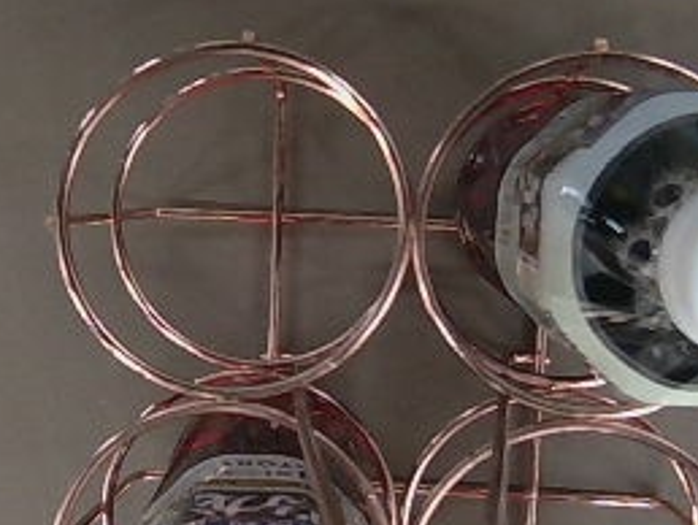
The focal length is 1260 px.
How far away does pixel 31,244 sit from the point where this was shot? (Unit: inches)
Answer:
Approximately 16.8 in.
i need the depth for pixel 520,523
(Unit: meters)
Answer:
Approximately 0.416 m.
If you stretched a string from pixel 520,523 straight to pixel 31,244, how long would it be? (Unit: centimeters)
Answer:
Approximately 19.0 cm.
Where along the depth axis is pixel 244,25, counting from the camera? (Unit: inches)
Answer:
Approximately 16.3 in.
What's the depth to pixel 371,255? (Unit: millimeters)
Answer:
Approximately 416 mm.
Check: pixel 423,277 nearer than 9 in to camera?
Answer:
No.
